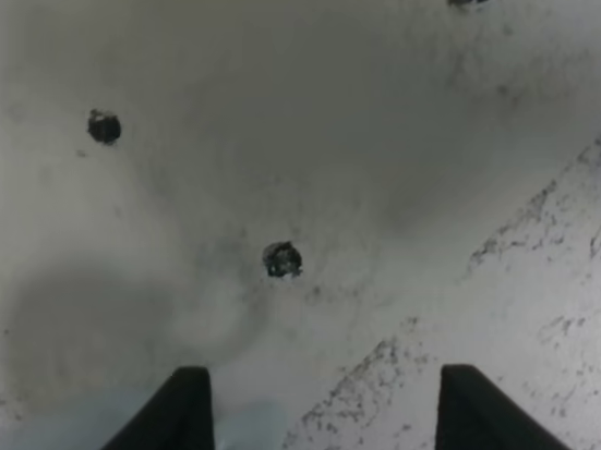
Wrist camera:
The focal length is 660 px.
Q1. Which object, the surface at [79, 128] or the teapot at [62, 449], has more distance to the camera?
A1. Of the surface at [79, 128] and the teapot at [62, 449], the one sitting further away is the teapot at [62, 449].

Q2. Checking: how far is the surface at [541, 221] from the teapot at [62, 449] in cm?
A2. distance from the surface at [541, 221] to the teapot at [62, 449] is roughly 16.3 centimeters

Q3. Hey, which is nearer the camera, the surface at [84, 267] or the surface at [501, 153]?
A3. Looking at the surface at [84, 267] and the surface at [501, 153], what sits nearer the lens is the surface at [501, 153].

Q4. quick check: the surface at [541, 221] or the surface at [261, 439] closer to cam?
A4. Checking the surface at [541, 221] against the surface at [261, 439], the one with less depth is the surface at [541, 221].

Q5. How far would I have to move to get from the surface at [501, 153] to the surface at [413, 432] in a straight line in cm?
A5. Between the surface at [501, 153] and the surface at [413, 432], the distance is 8.1 centimeters.

Q6. the depth at the surface at [413, 432] in cm?
A6. The z-distance from the camera to the surface at [413, 432] is 18.3 centimeters.

